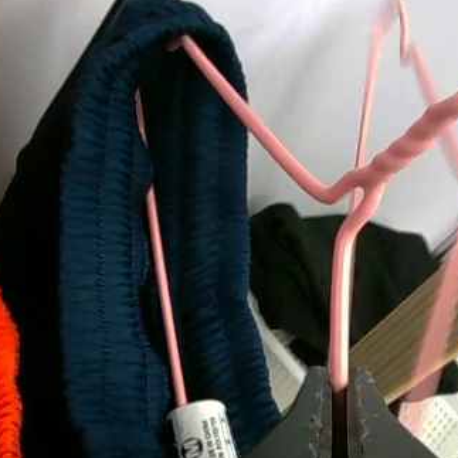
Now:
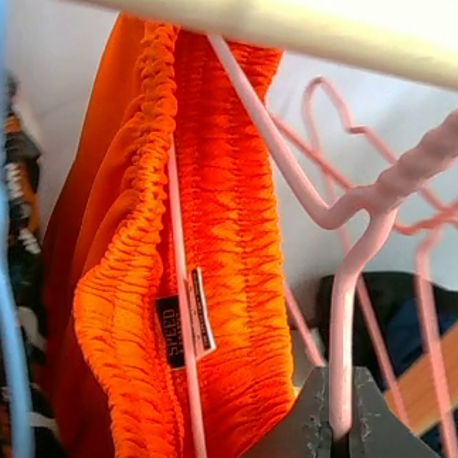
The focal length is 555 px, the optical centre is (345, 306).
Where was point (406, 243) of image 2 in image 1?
hidden
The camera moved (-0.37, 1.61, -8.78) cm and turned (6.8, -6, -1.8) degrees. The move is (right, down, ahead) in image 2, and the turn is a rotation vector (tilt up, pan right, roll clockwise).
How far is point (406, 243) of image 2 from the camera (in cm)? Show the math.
In image 1: hidden, so can't triangulate
Depth ~ 71.8 cm
